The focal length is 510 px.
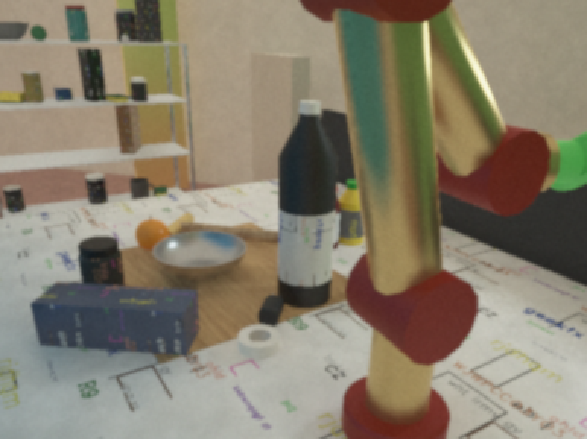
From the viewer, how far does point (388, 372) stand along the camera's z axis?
1.610 ft

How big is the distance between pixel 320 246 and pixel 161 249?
0.321m

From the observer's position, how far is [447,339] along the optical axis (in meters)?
0.466

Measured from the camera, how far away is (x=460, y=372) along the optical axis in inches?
25.45

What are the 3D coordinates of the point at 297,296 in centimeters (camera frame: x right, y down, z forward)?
(0.6, 12.3, 79.0)

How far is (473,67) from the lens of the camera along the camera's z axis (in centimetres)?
42.8

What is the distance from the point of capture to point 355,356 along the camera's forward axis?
0.679 metres

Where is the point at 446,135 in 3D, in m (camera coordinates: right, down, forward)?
(0.141, -0.076, 0.471)

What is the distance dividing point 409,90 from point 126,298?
480 millimetres

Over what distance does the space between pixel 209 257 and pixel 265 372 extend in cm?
36.4

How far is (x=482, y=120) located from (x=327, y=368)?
1.196ft

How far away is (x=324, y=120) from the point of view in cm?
153.2

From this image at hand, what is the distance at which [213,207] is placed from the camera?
49.69 inches

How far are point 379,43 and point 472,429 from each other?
1.408 ft

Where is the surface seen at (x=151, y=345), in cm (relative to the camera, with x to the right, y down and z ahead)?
(-19.0, 16.9, 66.9)

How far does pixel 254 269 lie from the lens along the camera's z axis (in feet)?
3.040

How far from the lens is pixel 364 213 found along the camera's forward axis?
1.443ft
